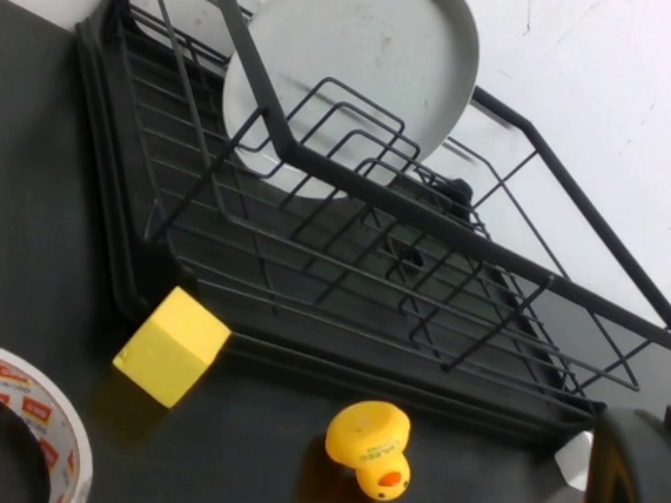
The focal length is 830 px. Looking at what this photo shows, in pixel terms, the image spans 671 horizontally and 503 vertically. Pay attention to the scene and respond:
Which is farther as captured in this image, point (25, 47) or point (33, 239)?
point (25, 47)

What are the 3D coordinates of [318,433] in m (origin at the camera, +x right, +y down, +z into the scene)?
(-0.009, 0.104, 0.475)

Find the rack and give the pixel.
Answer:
(310, 178)

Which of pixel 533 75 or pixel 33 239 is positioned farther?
pixel 533 75

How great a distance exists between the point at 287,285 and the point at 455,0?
0.758 ft

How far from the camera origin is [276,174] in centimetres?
61.6

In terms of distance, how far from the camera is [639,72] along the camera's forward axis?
866 mm

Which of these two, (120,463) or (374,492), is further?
(374,492)

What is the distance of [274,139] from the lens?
1.279 ft

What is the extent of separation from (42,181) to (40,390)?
0.170 metres

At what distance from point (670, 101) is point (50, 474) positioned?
2.593ft

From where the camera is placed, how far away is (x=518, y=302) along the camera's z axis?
0.803 meters

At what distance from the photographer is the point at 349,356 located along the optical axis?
1.638 feet

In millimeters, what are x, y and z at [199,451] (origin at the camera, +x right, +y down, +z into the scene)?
(-66, 97, 402)

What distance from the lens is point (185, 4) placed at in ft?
2.143

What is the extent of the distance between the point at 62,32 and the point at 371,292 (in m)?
0.297

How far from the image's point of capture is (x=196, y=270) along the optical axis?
442 millimetres

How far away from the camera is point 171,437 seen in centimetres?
39.7
